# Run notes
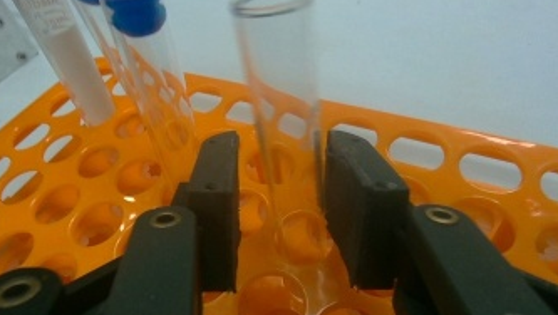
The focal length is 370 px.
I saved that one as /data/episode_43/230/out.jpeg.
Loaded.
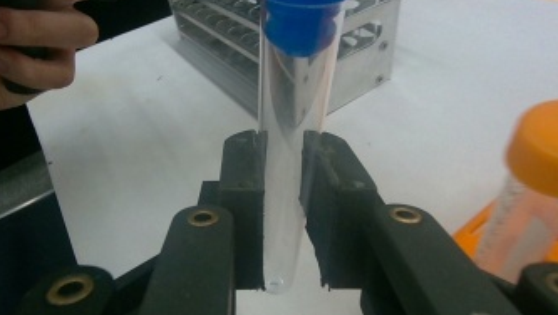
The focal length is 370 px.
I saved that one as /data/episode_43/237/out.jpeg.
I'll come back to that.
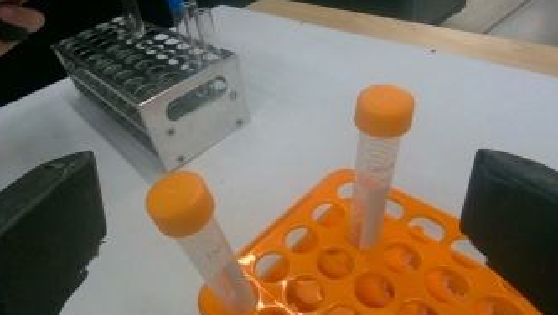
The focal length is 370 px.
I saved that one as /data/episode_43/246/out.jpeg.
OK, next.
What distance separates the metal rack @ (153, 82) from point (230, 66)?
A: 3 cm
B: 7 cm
B
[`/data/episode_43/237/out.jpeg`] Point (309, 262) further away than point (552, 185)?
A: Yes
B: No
A
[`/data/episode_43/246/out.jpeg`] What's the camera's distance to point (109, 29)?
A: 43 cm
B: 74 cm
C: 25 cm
A
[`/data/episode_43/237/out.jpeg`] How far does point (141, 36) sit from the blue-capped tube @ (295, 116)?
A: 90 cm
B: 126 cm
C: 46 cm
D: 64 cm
C
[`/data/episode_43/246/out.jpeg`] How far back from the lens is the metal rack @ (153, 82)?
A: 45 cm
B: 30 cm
B
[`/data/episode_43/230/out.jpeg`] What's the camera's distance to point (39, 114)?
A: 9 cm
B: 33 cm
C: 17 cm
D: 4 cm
C
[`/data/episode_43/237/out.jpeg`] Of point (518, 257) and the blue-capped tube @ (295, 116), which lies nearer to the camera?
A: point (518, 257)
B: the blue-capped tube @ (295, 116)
B
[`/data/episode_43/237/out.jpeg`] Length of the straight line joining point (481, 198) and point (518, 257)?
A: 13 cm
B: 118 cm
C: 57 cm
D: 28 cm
A
